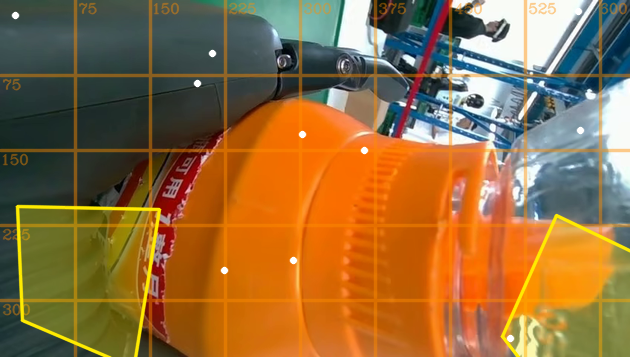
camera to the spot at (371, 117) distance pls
1125 millimetres

